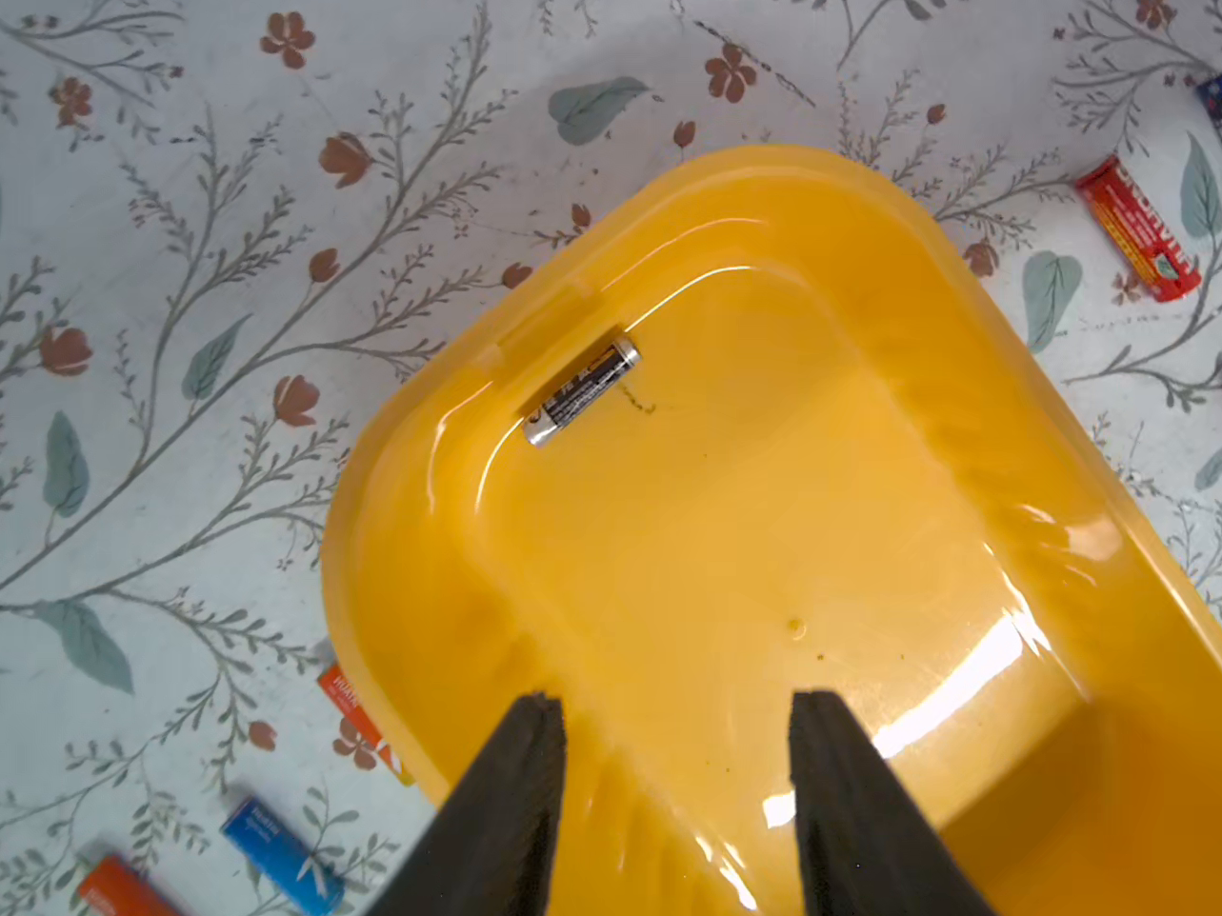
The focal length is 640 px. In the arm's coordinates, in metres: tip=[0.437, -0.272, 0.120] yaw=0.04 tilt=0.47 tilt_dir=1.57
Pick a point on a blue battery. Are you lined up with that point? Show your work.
Blue battery: pixel (264, 840)
Spot straight below the gripper: (688, 538)
Gap right in the image ~ -0.133 m
Gap up in the image ~ -0.089 m
Image right, in the arm's axes = (cos(yaw), sin(yaw)) = (cos(0.04), sin(0.04)) = (0.999, 0.040)
Image up, in the arm's axes = (-sin(yaw), cos(yaw)) = (-0.040, 0.999)
Move = gap right * image right + gap up * image up = -0.133 * (0.999, 0.040) + (-0.089) * (-0.040, 0.999) = (-0.129, -0.094) m
Goal = tip + move = (0.437, -0.272) + (-0.129, -0.094) = (0.308, -0.366) m
Length of the move = sqrt((-0.129)**2 + (-0.094)**2) = 0.160 m
Lined up (within 0.02 m)? 0.160 >= 0.02, so no
